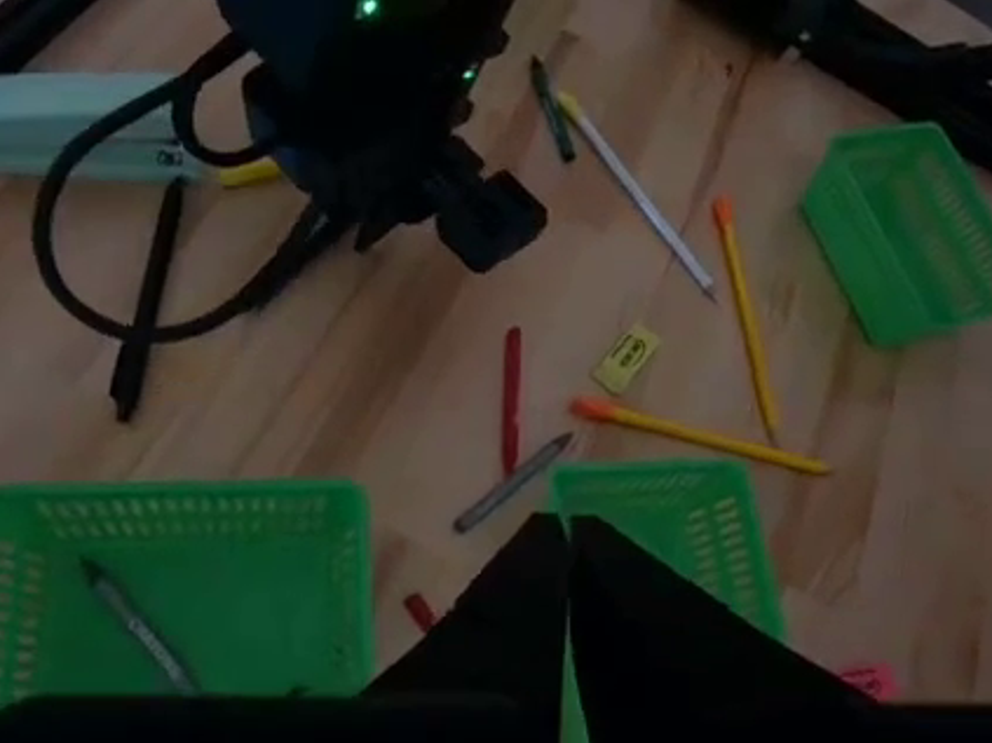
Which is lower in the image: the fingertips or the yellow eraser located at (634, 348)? The fingertips
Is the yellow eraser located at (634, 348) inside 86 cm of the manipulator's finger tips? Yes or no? Yes
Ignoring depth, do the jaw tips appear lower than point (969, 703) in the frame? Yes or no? No
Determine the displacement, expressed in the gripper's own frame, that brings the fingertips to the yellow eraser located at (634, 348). Right: 6.7 cm, down: 5.9 cm and forward: 36.2 cm
